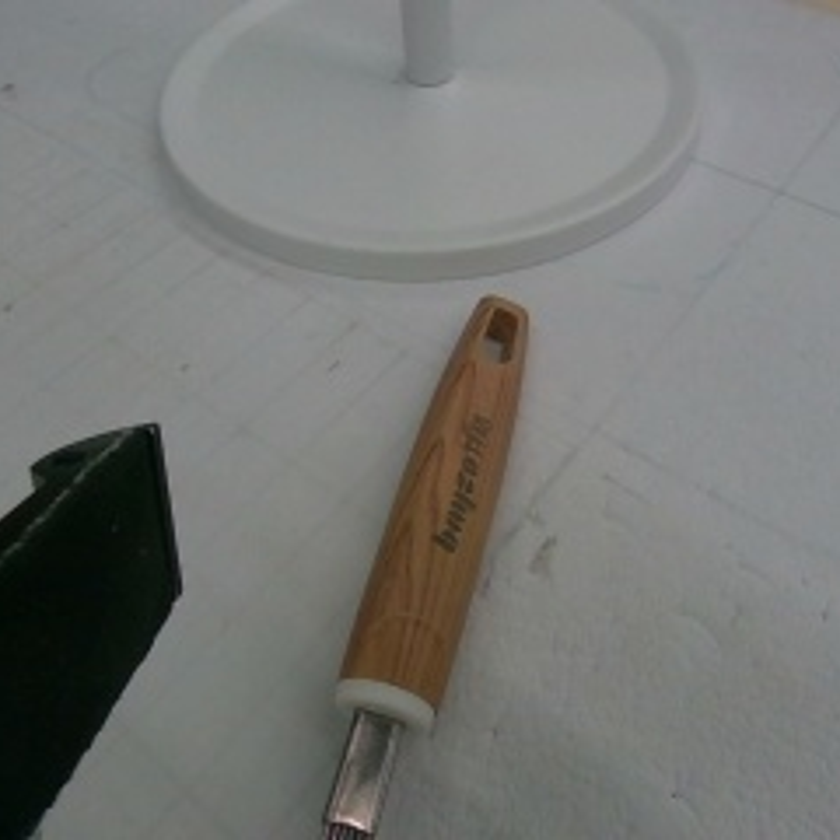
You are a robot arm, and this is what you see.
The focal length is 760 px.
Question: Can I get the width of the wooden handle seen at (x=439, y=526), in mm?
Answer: 22 millimetres.

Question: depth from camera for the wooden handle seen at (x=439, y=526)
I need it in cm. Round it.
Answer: 17 centimetres.

